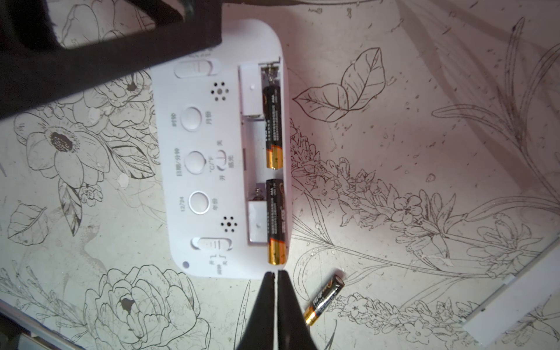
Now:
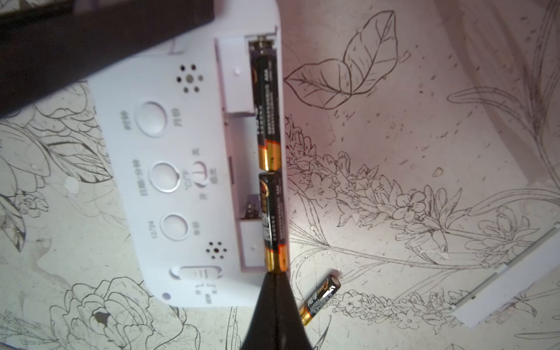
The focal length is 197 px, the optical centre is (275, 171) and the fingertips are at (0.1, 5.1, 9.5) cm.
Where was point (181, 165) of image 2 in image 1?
[208, 153]
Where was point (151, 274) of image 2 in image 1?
[176, 243]
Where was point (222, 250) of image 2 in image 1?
[233, 224]
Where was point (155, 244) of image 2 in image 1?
[182, 216]
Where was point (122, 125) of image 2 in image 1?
[171, 123]
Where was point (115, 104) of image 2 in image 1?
[169, 108]
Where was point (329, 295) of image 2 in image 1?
[334, 295]
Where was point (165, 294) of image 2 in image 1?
[185, 262]
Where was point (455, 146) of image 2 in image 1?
[444, 154]
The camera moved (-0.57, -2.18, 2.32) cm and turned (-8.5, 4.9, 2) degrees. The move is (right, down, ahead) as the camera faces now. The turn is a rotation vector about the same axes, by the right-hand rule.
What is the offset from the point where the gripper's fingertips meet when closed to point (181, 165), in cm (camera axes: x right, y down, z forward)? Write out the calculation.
In image 1: (208, 153)
Lens distortion: small
With the camera's turn undone = (208, 153) rotated by (8.5, -4.9, -2) degrees = (185, 125)
Shift in y = 125 - 165 = -40 px
Pixels from centre = 125 - 171 = -46 px
Depth = (focal length * move down - pixels from centre * move ahead) / shift = (197 * (-2.18) - (-46) * 2.32) / (-40) = (-429.46 - (-106.72)) / (-40) = -322.74 / (-40) = 8.1 cm
Right of the camera = (x - centre x) * depth / focal length = (181 - 275) * 8.1 / 197 = -3.9 cm
Down from the camera = (y - centre y) * depth / focal length = (165 - 171) * 8.1 / 197 = -0.2 cm
Offset = (right, down, depth) - fingertips = (-3.9, -0.2, 8.1) - (0.1, 5.1, 9.5) = (-4.0, -5.3, -1.4) cm
Between the fingers? no
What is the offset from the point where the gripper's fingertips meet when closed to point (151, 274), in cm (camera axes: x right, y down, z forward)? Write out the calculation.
In image 1: (176, 243)
Lens distortion: small
With the camera's turn undone = (176, 243) rotated by (8.5, -4.9, -2) degrees = (161, 218)
Shift in y = 218 - 274 = -56 px
Pixels from centre = 218 - 171 = 47 px
Depth = (focal length * move down - pixels from centre * move ahead) / shift = (197 * (-2.18) - 47 * 2.32) / (-56) = (-429.46 - 109.04) / (-56) = -538.5 / (-56) = 9.6 cm
Right of the camera ~ -6.0 cm
Down from the camera ~ 4.7 cm
Offset = (right, down, depth) - fingertips = (-6.0, 4.7, 9.6) - (0.1, 5.1, 9.5) = (-6.1, -0.4, 0.1) cm
Between the fingers? no
